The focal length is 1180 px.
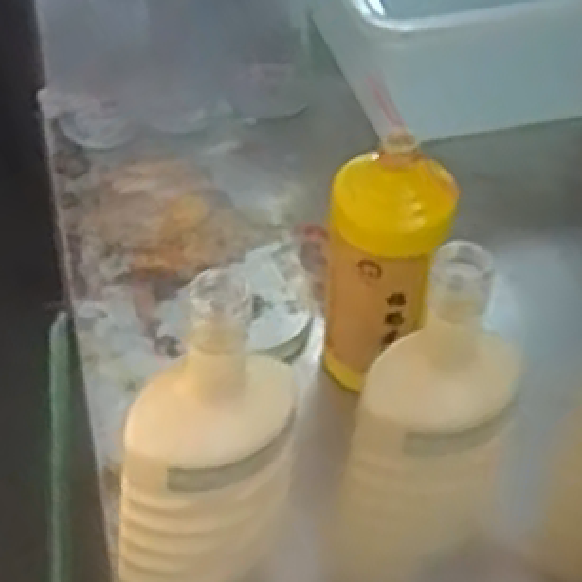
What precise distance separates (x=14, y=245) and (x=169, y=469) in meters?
0.934

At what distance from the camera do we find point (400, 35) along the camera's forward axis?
0.935 meters

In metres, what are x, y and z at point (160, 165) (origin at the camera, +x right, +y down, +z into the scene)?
(-0.112, -0.108, 1.023)

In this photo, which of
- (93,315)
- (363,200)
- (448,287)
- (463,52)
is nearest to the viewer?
(448,287)

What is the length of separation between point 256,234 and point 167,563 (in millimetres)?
363

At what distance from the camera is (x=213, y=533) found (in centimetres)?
65.5

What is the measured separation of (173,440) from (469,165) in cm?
50.8

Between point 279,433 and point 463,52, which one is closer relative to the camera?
point 279,433

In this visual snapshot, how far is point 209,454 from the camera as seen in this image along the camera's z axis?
0.600m

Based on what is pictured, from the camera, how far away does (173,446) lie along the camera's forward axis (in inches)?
23.64

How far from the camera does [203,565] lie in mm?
668

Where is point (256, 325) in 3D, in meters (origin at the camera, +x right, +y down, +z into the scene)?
(-0.026, 0.026, 0.902)

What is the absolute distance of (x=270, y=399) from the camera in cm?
60.2

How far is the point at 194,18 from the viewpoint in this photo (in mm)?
1047

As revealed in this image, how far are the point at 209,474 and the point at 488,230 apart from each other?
46.6 centimetres

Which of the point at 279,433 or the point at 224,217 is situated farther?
the point at 224,217

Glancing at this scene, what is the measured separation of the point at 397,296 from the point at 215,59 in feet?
1.243

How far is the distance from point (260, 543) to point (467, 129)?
0.507 meters

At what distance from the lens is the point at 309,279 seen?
93.0cm

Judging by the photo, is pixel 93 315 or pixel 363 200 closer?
pixel 363 200

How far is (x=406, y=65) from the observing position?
0.957 metres

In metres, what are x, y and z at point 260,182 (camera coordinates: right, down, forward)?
(-0.026, -0.093, 1.019)

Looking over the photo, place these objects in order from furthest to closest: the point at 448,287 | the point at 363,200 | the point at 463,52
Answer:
the point at 463,52
the point at 363,200
the point at 448,287
